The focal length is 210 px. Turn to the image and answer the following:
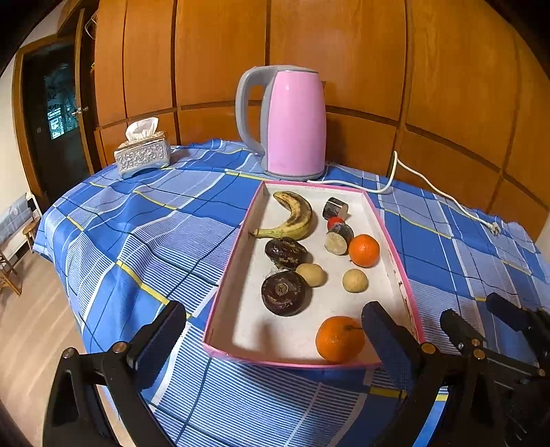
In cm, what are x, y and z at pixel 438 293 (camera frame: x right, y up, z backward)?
(22.0, -7.1, -21.2)

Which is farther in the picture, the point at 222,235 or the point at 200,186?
the point at 200,186

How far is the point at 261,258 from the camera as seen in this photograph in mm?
255

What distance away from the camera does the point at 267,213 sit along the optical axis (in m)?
0.333

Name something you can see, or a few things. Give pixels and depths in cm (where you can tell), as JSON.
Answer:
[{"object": "pink kettle", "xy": [292, 124], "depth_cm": 35.9}, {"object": "small red fruit", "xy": [334, 220]}, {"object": "pink-rimmed tray", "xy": [229, 274], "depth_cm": 20.9}, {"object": "worktop", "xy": [143, 220], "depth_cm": 30.4}, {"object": "spotted banana", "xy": [292, 217], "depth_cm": 28.9}]

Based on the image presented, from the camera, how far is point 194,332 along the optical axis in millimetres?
176

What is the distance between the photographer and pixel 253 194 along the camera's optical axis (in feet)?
1.274

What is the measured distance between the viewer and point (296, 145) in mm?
385

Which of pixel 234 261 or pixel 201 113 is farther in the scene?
pixel 201 113

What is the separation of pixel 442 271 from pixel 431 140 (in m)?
0.392

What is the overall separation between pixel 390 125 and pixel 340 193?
0.998 feet

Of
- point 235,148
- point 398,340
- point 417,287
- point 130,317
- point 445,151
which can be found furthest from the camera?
point 235,148

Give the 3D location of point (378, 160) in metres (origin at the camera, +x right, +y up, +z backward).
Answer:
(0.294, 0.221, -0.506)

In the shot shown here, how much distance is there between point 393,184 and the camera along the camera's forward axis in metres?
0.467

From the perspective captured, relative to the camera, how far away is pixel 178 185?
43.4 centimetres

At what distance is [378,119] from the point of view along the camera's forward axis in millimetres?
443

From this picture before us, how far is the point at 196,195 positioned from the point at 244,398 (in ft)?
1.187

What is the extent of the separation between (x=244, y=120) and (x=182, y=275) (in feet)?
0.997
